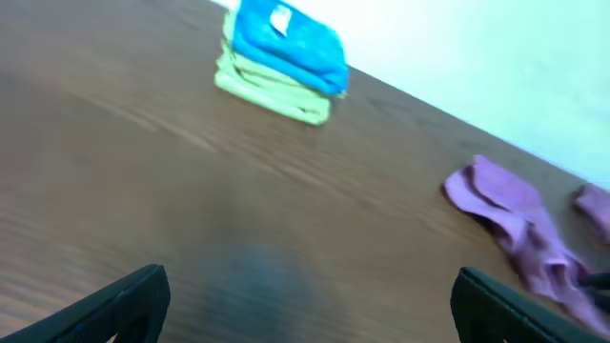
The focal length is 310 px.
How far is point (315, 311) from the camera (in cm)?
24.5
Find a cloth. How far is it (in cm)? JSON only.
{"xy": [301, 52], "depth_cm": 36.6}
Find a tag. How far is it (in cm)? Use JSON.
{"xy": [280, 18], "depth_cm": 36.0}
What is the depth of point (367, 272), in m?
0.29
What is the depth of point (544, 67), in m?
0.61
